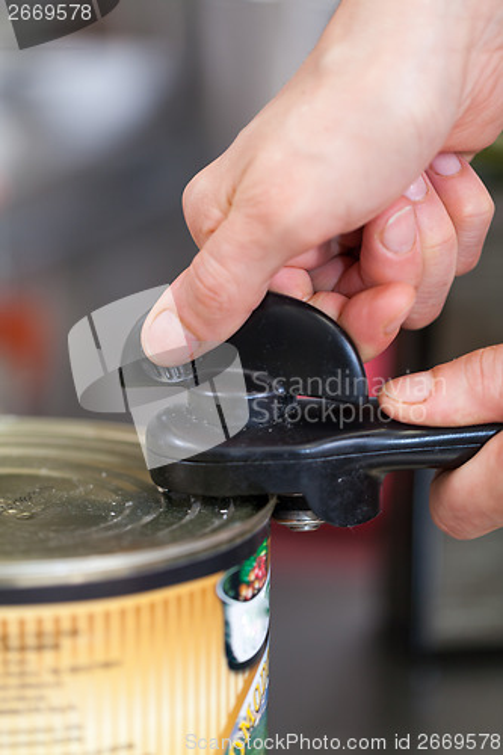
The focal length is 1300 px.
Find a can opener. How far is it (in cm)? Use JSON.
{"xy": [296, 423], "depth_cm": 40.5}
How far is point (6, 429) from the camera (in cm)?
47.6
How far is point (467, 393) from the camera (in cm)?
42.8
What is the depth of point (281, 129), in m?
0.382
